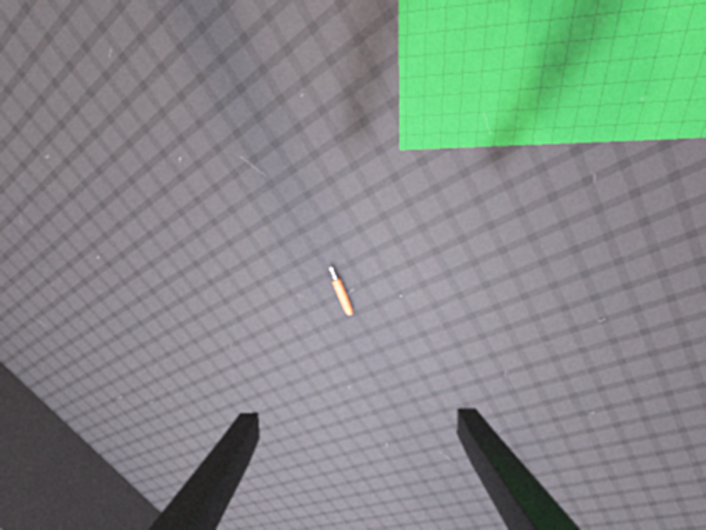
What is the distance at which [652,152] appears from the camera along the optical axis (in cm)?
23.5

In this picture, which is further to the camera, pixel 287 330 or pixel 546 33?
pixel 287 330

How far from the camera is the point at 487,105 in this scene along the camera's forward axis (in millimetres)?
242

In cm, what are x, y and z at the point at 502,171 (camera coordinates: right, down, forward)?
(11.4, -7.1, 25.8)

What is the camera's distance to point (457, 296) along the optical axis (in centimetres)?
30.8

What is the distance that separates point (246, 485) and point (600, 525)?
0.45m

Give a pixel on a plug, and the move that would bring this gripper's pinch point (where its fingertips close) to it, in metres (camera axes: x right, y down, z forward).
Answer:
[341,291], offset (-0.013, -0.047, 0.166)

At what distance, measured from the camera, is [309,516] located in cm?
49.6

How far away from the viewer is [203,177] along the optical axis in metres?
0.31

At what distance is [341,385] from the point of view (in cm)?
37.9

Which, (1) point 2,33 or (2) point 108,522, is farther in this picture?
(2) point 108,522

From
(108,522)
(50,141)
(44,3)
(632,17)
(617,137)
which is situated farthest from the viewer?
(108,522)

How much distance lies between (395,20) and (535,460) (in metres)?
0.44

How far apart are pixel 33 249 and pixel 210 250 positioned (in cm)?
22.3

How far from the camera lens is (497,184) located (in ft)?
0.86

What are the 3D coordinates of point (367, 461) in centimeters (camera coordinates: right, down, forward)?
(1.8, 24.5, 42.2)

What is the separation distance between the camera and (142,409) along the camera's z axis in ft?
1.53

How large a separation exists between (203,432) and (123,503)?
9.01 inches
